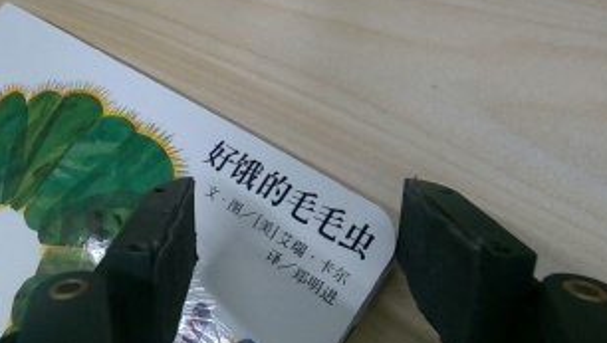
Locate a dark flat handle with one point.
I don't see the dark flat handle anywhere in the frame.

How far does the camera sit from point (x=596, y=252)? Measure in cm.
11.0 centimeters

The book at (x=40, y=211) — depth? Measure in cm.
12.8 centimeters

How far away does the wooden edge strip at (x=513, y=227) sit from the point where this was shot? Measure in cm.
This photo doesn't show any wooden edge strip.

